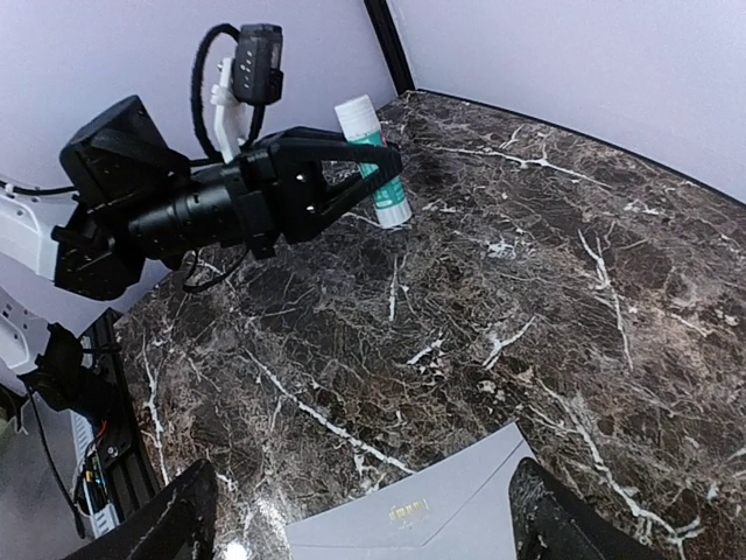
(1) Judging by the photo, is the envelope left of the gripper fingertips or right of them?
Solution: right
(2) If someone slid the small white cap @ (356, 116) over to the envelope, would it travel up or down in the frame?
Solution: down
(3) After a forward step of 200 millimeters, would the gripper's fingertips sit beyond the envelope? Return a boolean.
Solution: true
